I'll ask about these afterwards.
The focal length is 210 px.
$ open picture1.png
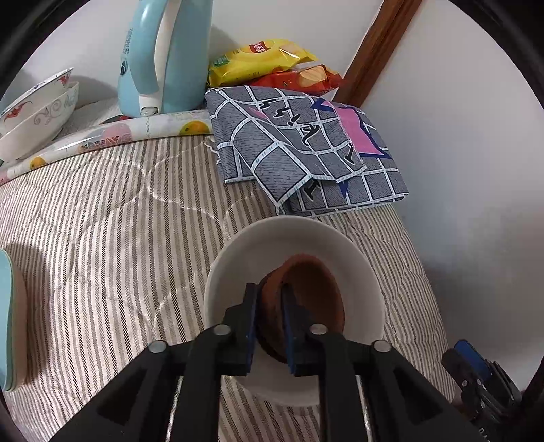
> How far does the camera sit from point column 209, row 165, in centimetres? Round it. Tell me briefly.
It's roughly 23 centimetres from the lens.
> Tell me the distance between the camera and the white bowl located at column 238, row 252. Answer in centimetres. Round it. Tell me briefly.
Roughly 13 centimetres.
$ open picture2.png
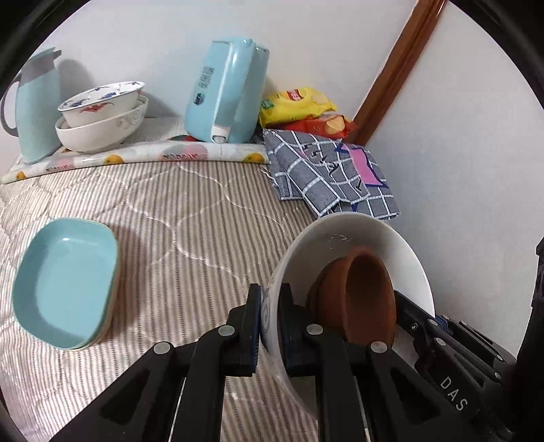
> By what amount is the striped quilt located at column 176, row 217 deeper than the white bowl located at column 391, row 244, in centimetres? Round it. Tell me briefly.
It's 13 centimetres farther away.
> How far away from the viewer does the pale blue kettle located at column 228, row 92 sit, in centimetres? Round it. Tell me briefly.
It's roughly 23 centimetres from the lens.
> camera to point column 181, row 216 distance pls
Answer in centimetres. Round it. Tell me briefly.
I'd say 26 centimetres.
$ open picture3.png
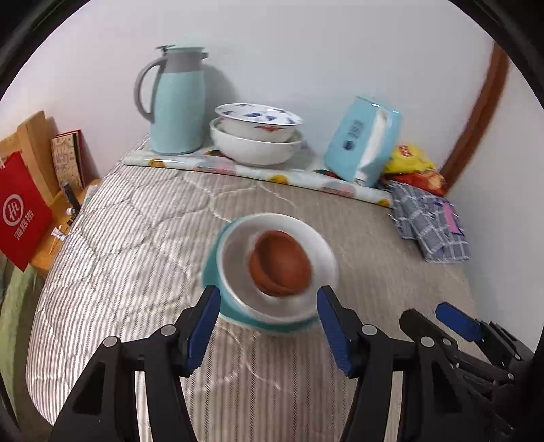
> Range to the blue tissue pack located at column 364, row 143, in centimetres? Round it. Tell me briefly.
Depth: 37 centimetres.
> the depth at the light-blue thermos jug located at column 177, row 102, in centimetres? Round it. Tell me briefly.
Estimated at 32 centimetres.
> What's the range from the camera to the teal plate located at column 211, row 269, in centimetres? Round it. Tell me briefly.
I'd estimate 22 centimetres.
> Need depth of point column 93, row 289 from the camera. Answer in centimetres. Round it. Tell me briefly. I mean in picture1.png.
Looks like 13 centimetres.
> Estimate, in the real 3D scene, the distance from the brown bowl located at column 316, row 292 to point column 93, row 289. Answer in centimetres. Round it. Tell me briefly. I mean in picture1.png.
It comes to 18 centimetres.
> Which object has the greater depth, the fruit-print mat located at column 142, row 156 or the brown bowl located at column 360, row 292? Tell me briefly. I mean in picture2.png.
The fruit-print mat, it's more distant.
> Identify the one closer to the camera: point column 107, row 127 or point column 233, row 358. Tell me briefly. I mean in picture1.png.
It looks like point column 233, row 358 is nearer.
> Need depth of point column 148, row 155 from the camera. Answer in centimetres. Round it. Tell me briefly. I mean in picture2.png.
Approximately 28 centimetres.
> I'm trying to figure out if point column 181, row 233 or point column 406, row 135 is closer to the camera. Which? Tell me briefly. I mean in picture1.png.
It's point column 181, row 233.
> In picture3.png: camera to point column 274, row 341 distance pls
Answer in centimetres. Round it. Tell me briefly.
It's about 22 centimetres away.
